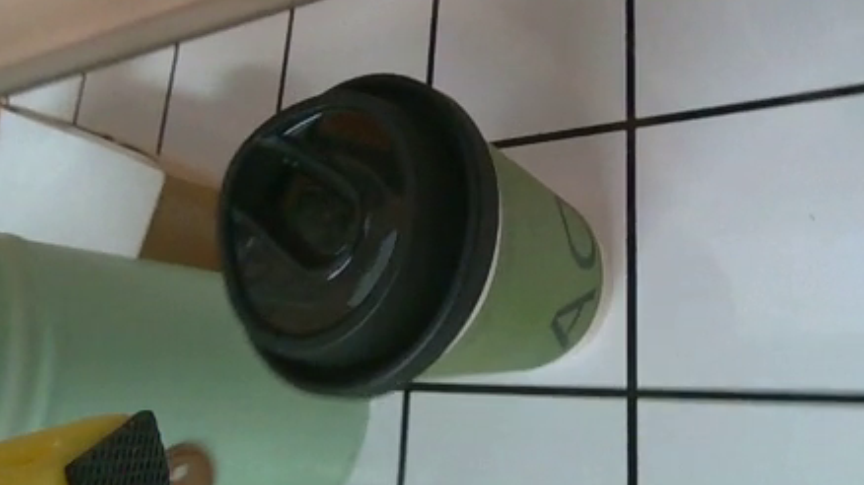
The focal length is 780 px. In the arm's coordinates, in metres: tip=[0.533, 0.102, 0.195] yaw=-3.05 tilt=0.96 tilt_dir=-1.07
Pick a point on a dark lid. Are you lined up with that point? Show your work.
Dark lid: at (360, 198)
Going straight down, the gripper lands at: (826, 471)
Gap right in the image ~ -0.079 m
Gap up in the image ~ 0.066 m
Image right, in the arm's axes = (cos(yaw), sin(yaw)) = (cos(-3.05), sin(-3.05)) = (-0.996, -0.091)
Image up, in the arm's axes = (-sin(yaw), cos(yaw)) = (0.091, -0.996)
Move = gap right * image right + gap up * image up = -0.079 * (-0.996, -0.091) + 0.066 * (0.091, -0.996) = (0.085, -0.059) m
Goal = tip + move = (0.533, 0.102) + (0.085, -0.059) = (0.618, 0.043) m
Distance to move = sqrt(0.085**2 + (-0.059)**2) = 0.103 m
Lined up (within 0.02 m)? 0.103 >= 0.02, so no
